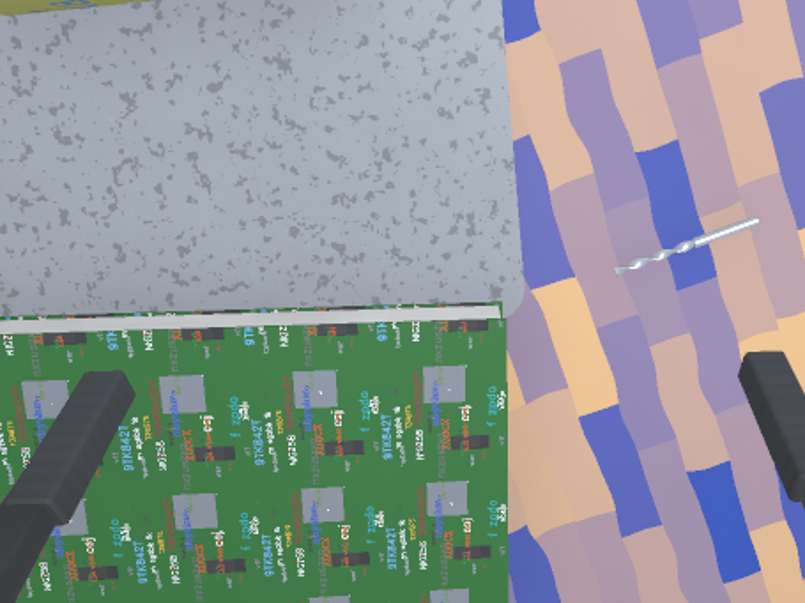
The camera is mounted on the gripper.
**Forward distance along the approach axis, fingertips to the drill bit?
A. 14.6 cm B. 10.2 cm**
A. 14.6 cm

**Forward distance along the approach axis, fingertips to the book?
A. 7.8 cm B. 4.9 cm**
A. 7.8 cm

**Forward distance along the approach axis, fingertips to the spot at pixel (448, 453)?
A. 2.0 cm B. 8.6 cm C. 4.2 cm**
B. 8.6 cm

